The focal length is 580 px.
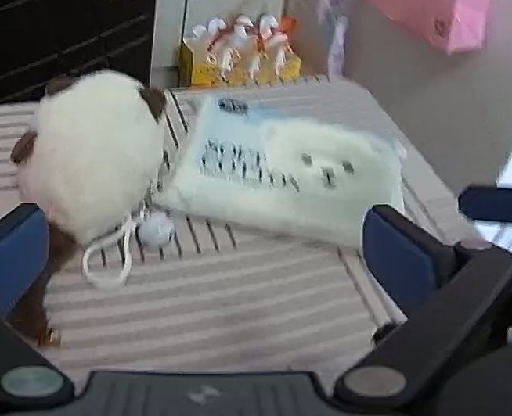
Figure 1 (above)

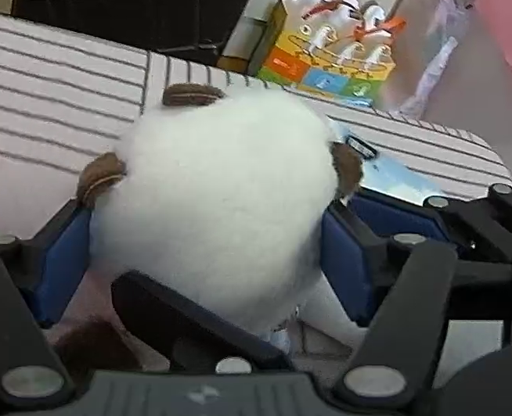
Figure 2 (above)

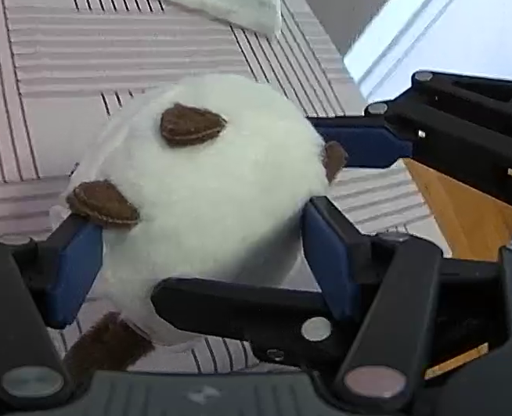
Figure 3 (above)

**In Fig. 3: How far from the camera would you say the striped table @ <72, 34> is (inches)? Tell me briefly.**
14.9 in, roughly.

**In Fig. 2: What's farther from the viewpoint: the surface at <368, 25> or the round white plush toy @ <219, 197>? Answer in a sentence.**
The surface at <368, 25> sits farther back.

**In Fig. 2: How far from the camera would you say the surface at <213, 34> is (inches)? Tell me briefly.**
Roughly 34.5 in from the viewpoint.

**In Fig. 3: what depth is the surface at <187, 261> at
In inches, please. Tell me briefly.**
Roughly 5.9 in from the viewpoint.

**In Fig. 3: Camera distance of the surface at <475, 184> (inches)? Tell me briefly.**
Close to 7.3 in.

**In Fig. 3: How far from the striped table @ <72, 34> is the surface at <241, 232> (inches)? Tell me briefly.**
Somewhere around 11.4 in.

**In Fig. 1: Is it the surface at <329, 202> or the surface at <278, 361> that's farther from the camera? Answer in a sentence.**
The more distant is the surface at <329, 202>.

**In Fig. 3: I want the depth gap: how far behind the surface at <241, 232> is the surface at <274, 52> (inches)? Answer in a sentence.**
The surface at <274, 52> sits 12.4 in further back.

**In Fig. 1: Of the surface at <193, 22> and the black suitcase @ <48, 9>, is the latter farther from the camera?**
No

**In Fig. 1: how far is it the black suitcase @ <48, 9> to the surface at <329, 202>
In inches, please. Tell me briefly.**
Somewhere around 25.6 in.

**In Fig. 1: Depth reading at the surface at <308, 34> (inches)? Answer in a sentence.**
It's about 48.6 in away.

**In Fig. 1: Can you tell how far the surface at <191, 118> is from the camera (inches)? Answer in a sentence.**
The depth is 15.0 in.

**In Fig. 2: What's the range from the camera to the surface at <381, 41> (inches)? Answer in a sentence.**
It's 42.8 in away.

